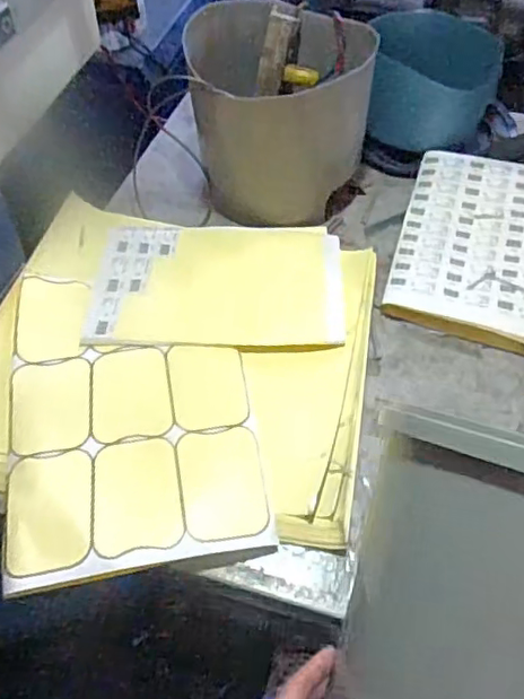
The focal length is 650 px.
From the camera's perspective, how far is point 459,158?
0.850 m

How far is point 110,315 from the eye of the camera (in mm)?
704

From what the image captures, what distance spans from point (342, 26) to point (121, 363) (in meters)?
0.500

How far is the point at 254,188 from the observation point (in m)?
0.809

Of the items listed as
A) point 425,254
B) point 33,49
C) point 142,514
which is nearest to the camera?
point 142,514

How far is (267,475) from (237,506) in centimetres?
3.9

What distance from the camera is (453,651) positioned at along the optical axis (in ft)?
1.211

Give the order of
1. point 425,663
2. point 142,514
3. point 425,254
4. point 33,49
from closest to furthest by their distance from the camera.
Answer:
point 425,663, point 142,514, point 33,49, point 425,254

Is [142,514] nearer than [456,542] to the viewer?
No

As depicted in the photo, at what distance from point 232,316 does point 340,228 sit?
0.707 ft

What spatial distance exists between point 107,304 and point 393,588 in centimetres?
44.6

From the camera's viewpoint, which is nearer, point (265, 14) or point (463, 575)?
point (463, 575)

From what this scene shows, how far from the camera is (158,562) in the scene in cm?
55.3

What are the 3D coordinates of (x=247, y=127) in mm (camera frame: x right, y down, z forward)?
(-16, -254, 729)

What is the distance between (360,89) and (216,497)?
0.465 m

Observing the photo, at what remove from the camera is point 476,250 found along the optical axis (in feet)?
2.500

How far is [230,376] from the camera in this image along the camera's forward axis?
26.28 inches

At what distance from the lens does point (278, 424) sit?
2.082ft

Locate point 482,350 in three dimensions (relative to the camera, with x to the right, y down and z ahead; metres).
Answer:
(0.246, 0.001, 0.713)

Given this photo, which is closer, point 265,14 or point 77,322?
point 77,322

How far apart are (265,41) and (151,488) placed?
1.819 feet

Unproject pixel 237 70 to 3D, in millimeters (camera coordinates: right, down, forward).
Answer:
(-31, -354, 806)

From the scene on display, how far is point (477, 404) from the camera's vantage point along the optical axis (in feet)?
2.202
